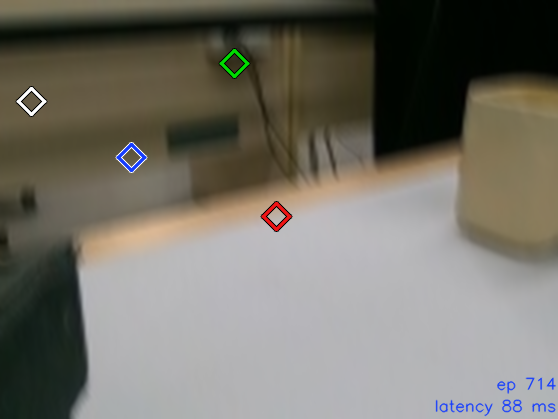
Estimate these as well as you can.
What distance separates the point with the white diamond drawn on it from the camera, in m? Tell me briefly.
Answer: 1.40 m from the camera.
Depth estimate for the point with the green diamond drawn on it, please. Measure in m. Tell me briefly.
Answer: About 1.64 m.
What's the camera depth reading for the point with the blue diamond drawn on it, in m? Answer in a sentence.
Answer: Its depth is about 1.58 m.
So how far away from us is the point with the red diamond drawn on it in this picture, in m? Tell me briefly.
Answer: 0.53 m.
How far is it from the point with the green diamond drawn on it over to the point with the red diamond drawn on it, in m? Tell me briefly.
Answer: 1.18 m or so.
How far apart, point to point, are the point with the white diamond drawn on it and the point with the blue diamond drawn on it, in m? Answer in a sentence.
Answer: My estimate is 0.27 m.
